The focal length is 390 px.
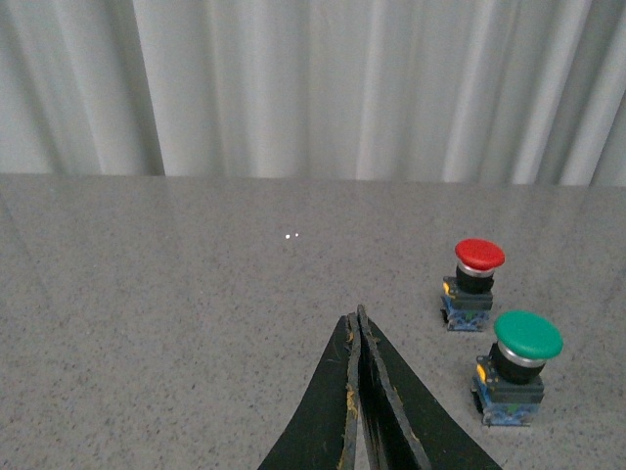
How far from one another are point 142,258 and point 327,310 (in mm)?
221

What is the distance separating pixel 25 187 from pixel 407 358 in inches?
24.74

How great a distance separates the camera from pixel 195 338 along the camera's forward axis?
33.1 centimetres

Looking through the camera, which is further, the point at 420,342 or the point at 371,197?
the point at 371,197

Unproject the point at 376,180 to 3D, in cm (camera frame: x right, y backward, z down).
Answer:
(10.4, -64.2, -9.9)

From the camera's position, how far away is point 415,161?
0.634m

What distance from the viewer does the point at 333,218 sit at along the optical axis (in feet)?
1.721

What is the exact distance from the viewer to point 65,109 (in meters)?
0.616

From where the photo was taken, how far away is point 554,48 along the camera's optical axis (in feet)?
1.755

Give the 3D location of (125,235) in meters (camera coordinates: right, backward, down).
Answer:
(-0.231, -0.480, -0.007)

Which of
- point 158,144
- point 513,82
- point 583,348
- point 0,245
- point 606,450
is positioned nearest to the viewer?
point 606,450

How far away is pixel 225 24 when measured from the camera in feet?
1.800

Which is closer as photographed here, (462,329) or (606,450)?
(606,450)

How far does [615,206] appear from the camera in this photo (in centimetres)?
57.2

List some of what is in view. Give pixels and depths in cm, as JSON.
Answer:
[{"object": "red-capped push-button", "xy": [476, 287], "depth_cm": 31.7}, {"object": "green-capped push-button", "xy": [515, 368], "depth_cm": 23.6}]

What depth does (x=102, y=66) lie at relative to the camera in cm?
56.5

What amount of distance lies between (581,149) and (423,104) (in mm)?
255

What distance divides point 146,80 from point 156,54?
59 millimetres
